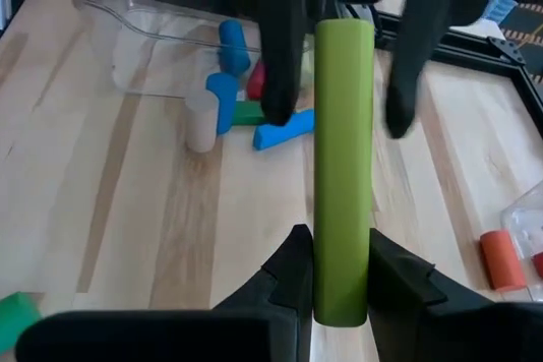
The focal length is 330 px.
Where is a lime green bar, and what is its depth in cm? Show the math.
Position in the image: (345, 35)
Edge pixels: (315, 172), (370, 173)
Apparent span = sqrt((370 - 315)^2 + (173 - 172)^2) = 55 px
Physical span: about 1.4 cm
Distance from the camera = focal length * physical span / apparent span = 330 * 1.4 / 55 = 8.4 cm
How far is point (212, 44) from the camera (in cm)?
41.8
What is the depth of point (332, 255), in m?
0.09
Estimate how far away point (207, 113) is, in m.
0.29
